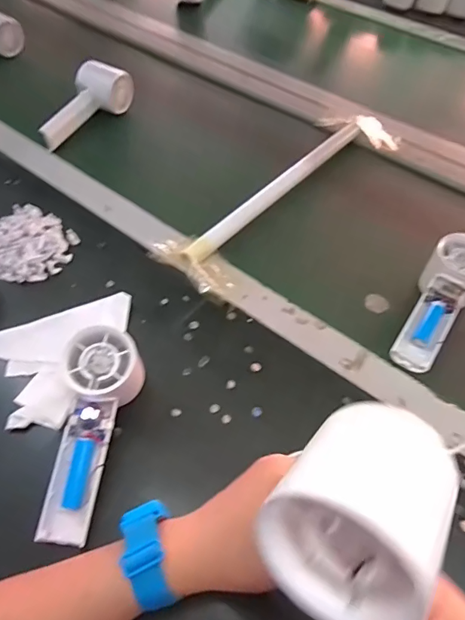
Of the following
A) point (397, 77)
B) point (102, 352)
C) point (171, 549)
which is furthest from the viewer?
point (397, 77)

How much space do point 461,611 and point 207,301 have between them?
0.33 meters

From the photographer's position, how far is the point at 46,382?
15.27 inches

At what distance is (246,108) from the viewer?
2.299ft

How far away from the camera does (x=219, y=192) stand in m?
0.68

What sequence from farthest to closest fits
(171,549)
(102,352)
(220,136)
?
(220,136), (102,352), (171,549)

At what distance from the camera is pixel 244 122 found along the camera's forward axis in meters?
0.69

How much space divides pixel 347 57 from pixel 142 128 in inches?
34.06

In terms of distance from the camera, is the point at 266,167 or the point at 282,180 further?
the point at 266,167

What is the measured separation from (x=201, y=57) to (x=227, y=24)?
2.911 ft

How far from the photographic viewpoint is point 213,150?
682 mm

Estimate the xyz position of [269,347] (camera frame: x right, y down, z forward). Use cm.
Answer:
(3.5, 3.6, 41.7)

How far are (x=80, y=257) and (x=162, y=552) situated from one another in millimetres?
319

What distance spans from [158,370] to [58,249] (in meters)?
0.18

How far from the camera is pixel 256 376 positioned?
0.40 meters

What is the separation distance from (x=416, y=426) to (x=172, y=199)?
0.56m

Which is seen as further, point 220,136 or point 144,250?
point 220,136

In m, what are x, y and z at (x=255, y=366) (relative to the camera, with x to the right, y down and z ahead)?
(0.021, 0.052, 0.407)

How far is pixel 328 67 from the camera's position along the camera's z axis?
1276mm

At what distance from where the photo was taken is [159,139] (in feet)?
2.18

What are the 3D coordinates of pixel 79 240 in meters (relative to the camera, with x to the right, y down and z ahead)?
(-0.168, -0.077, 0.493)

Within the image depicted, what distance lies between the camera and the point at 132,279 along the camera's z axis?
18.14 inches
